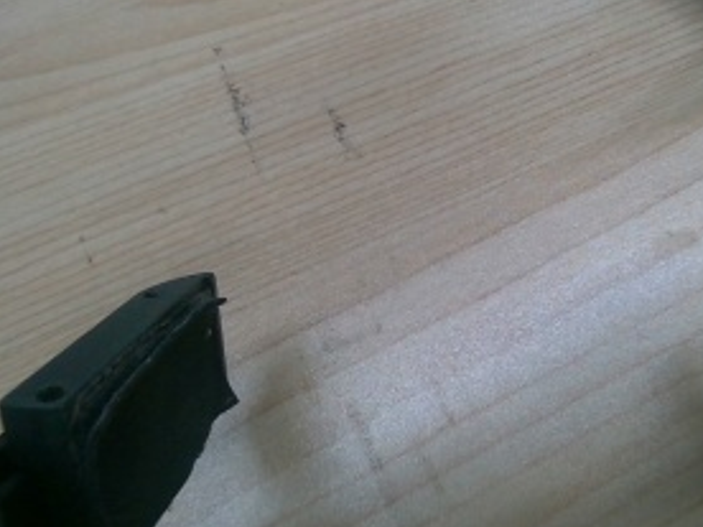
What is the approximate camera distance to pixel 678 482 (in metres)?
0.095

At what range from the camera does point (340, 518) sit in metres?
0.105

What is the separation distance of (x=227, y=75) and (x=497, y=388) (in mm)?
104

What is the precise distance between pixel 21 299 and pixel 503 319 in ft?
0.359

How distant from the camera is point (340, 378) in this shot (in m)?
0.115

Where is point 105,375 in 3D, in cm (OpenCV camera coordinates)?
(-2.7, 1.3, 6.6)

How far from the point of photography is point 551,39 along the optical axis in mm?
134

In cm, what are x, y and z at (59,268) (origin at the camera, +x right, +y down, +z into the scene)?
(-6.7, 0.1, 13.7)

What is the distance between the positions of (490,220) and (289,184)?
0.158 feet

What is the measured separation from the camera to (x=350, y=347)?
11.7cm

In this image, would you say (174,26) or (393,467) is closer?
(393,467)

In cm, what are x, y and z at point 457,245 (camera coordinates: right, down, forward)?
(2.3, -0.4, 12.0)

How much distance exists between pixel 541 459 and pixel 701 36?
0.357 ft

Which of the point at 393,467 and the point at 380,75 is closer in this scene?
the point at 393,467

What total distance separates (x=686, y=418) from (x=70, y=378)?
0.102 m

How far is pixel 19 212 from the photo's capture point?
0.145m

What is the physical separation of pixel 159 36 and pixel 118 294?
7.4 centimetres

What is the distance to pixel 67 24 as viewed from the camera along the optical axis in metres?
0.165

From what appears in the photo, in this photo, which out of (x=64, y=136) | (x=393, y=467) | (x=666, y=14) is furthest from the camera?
(x=64, y=136)

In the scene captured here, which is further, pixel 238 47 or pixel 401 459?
pixel 238 47

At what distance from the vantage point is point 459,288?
0.116m

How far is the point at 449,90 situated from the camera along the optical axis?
134mm

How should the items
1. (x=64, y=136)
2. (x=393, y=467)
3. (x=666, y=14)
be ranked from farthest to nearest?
(x=64, y=136) > (x=666, y=14) > (x=393, y=467)
